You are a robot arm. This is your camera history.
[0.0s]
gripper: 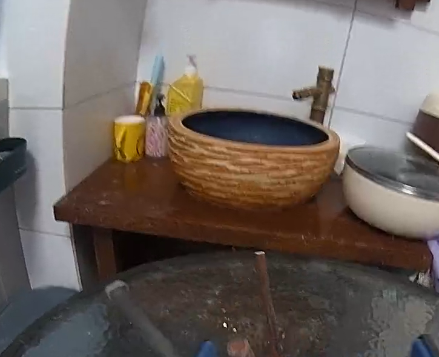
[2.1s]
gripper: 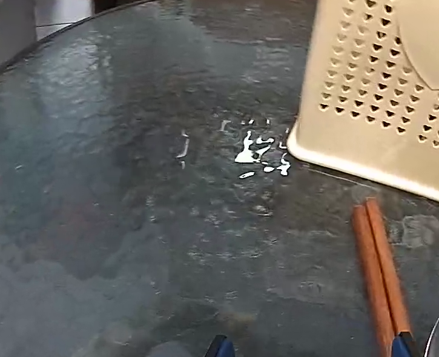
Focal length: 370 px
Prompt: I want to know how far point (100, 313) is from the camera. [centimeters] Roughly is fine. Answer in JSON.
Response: {"answer_cm": 15}

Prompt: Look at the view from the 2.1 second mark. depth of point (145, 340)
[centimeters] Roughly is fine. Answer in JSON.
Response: {"answer_cm": 14}

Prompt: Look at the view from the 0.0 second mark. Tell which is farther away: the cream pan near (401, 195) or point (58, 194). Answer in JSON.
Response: {"answer": "point (58, 194)"}

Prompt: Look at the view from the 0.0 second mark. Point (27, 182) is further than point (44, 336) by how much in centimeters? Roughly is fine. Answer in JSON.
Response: {"answer_cm": 40}

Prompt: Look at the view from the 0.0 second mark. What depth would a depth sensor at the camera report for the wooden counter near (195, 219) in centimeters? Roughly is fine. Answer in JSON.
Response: {"answer_cm": 71}

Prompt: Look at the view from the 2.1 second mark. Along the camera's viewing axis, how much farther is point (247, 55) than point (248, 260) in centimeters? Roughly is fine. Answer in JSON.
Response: {"answer_cm": 17}

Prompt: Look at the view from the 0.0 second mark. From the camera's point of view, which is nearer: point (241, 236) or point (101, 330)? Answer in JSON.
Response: {"answer": "point (101, 330)"}

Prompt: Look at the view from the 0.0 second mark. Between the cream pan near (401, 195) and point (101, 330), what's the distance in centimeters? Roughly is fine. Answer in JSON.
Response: {"answer_cm": 56}

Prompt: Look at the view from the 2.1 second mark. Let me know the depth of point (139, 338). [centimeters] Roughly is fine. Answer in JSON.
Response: {"answer_cm": 14}

